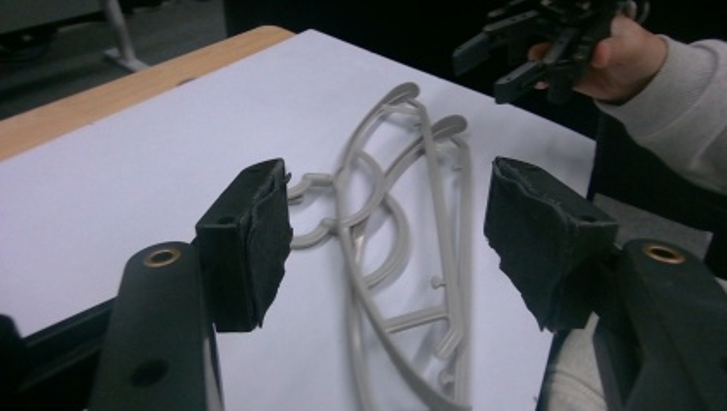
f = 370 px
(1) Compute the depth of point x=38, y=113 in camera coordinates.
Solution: 437 mm
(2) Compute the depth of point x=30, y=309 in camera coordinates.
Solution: 259 mm
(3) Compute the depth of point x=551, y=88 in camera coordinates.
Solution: 356 mm
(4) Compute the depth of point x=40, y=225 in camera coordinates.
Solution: 307 mm
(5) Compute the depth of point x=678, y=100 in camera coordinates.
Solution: 367 mm
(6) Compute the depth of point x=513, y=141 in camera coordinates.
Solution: 496 mm
